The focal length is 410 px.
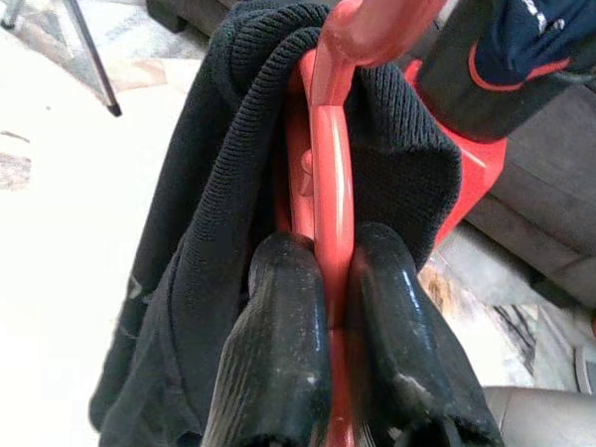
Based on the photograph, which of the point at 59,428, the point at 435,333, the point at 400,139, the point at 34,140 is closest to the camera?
the point at 435,333

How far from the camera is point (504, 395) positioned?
319mm

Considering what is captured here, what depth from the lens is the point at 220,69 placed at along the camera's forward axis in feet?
0.372

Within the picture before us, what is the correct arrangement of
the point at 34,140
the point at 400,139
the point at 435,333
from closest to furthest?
the point at 435,333 → the point at 400,139 → the point at 34,140

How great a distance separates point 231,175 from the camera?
0.367 ft

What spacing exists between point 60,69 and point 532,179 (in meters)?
1.283

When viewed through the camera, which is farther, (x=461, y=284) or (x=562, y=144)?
(x=461, y=284)

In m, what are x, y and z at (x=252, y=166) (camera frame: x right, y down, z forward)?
(-0.013, -0.016, 0.111)

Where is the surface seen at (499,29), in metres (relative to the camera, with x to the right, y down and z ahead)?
(0.272, -0.263, 0.539)

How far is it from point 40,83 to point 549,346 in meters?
1.593

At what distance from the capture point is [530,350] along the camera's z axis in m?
1.160

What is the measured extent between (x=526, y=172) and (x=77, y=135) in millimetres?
1135

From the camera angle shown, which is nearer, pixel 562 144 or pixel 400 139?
pixel 400 139

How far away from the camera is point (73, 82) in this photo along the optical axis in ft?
3.414

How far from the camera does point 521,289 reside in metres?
1.287

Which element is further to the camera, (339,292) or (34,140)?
(34,140)

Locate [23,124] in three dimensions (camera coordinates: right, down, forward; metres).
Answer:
(-0.640, -0.230, 0.925)

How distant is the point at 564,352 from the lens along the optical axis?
120.2 cm

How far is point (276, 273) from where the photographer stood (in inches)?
2.95

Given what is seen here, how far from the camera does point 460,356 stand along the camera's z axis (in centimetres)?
6.1

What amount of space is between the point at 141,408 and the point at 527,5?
60.1 cm

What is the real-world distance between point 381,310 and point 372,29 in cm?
4.4

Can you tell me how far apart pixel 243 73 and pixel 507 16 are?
21.81 inches
